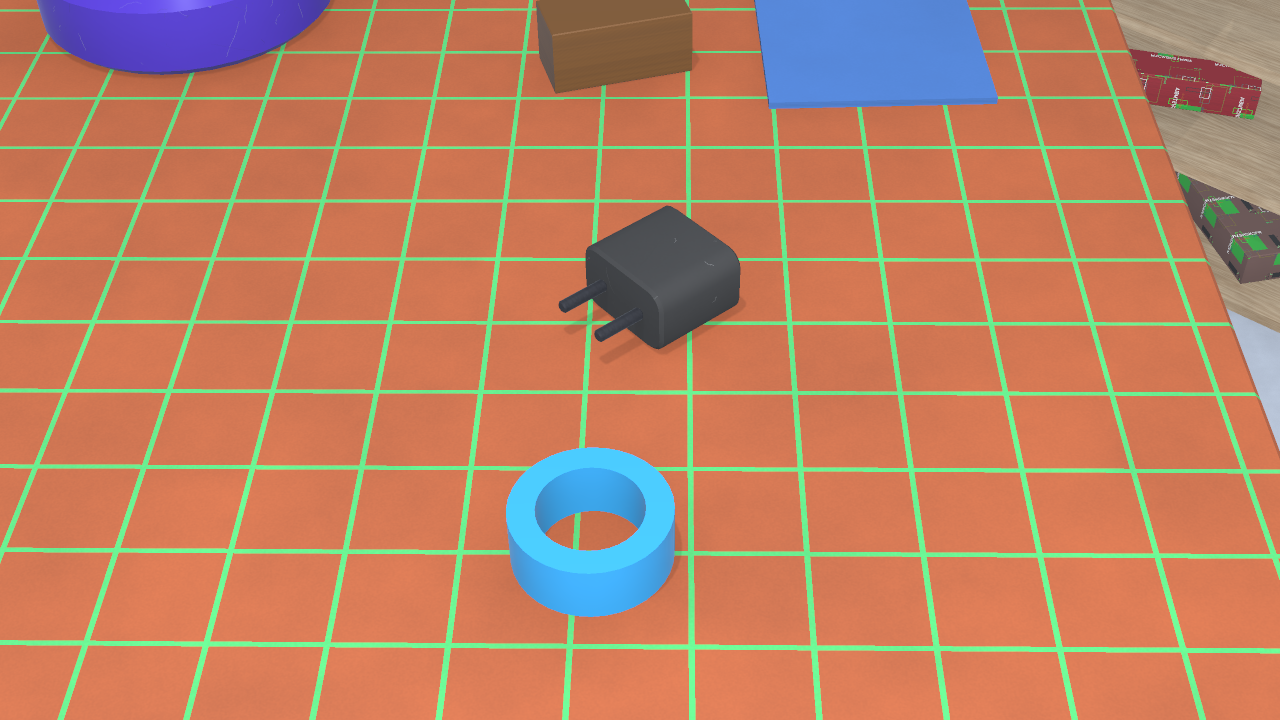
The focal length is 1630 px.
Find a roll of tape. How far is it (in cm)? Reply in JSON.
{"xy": [596, 571], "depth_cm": 45.0}
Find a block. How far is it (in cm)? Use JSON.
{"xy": [612, 40], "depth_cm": 64.8}
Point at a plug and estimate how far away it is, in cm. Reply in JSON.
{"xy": [659, 278], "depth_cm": 53.2}
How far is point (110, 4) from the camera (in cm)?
64.9
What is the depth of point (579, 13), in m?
0.650
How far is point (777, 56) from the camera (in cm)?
67.0
